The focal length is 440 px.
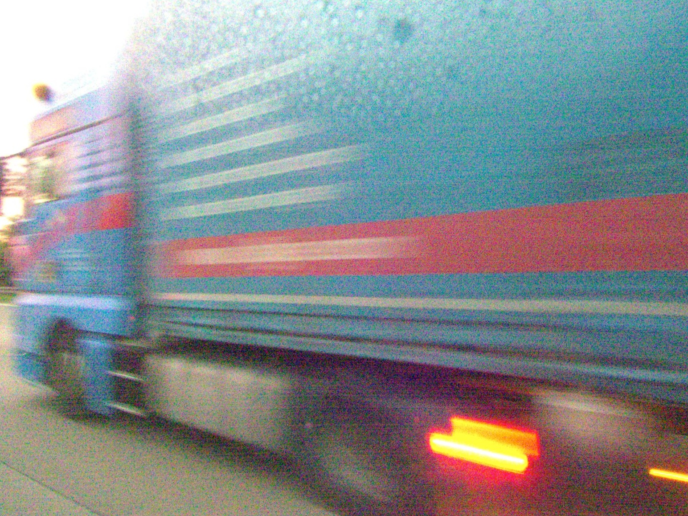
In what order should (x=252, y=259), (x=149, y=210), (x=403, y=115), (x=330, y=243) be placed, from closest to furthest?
1. (x=403, y=115)
2. (x=330, y=243)
3. (x=252, y=259)
4. (x=149, y=210)

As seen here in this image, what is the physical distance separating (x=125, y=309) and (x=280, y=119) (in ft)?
7.45

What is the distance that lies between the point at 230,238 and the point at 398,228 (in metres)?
1.34

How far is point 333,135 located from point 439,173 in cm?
76

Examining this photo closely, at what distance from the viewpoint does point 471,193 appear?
2154 millimetres

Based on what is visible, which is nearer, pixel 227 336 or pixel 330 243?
pixel 330 243

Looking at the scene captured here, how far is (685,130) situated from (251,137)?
2457 mm

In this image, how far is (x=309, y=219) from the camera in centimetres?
276

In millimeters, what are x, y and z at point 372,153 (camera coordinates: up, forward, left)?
(571, 2510, -164)

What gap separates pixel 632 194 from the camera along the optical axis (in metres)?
1.72

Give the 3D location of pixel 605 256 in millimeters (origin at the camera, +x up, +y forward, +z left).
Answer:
(6, 1776, -1105)

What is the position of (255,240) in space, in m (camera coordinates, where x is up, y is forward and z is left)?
(0.11, 3.03, 0.59)

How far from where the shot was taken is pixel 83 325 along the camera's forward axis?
4.45 metres

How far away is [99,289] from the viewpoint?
4.32 meters

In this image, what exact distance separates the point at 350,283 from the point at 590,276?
1.26 metres

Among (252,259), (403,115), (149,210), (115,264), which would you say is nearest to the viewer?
(403,115)

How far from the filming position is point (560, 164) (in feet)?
6.21

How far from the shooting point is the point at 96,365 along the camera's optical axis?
458 cm

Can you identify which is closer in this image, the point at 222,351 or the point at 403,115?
the point at 403,115

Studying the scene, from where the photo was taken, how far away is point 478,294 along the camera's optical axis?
2105 mm

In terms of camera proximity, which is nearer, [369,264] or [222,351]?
[369,264]

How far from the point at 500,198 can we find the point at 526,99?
1.48ft

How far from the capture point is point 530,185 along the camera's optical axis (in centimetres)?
198
